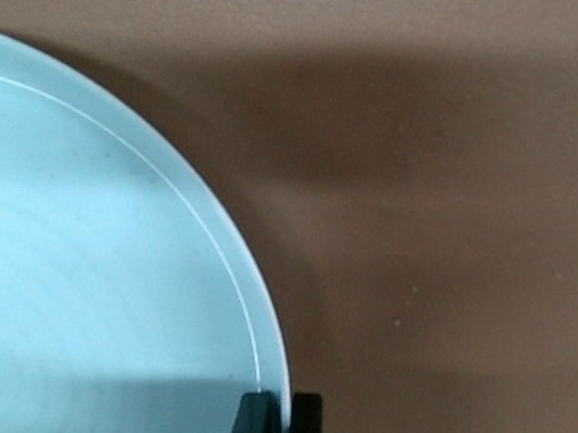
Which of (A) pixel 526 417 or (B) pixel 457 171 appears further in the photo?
(A) pixel 526 417

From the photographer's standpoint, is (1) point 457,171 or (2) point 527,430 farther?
(2) point 527,430

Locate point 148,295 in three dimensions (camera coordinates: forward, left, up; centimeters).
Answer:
(15.4, 3.4, -1.9)

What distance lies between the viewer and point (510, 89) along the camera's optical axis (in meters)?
0.141

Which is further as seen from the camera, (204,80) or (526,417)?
(526,417)

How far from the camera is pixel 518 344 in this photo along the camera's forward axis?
162 mm

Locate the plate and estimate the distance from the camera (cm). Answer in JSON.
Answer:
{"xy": [3, 319], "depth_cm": 15.9}

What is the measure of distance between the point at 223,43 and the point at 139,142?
0.030m

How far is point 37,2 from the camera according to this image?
14.1 centimetres

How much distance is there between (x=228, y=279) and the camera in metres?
0.151

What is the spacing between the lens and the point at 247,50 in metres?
0.142

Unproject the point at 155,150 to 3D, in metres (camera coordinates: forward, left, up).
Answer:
(0.142, 0.030, 0.015)

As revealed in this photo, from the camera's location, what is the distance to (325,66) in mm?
142

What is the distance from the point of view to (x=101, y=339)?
6.25 inches

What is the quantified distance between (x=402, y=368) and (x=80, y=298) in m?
0.085

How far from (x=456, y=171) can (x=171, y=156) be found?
0.222 ft

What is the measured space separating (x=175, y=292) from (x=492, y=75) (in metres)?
0.092

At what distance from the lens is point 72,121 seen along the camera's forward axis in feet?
0.464
